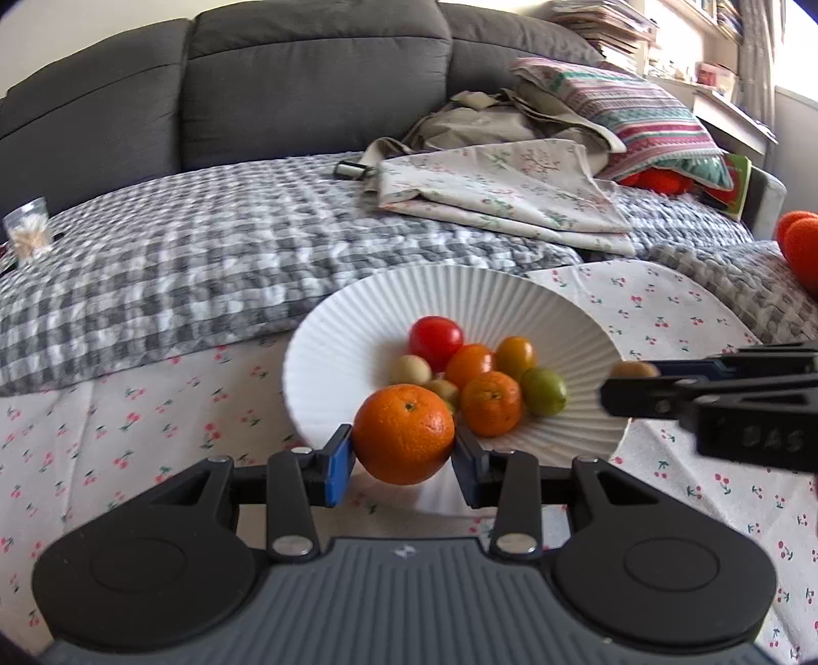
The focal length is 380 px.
1. Which of these is closer to the viewer: the grey checked blanket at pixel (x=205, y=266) or the large orange?
large orange
2. whats closer to the camera the striped pillow or the white ribbed plate
white ribbed plate
3. From where this photo was taken, how far away is the red tomato (meters)? Digits only.
0.254
4. Width of the red tomato please. I need it in meters. Digits only.
0.035
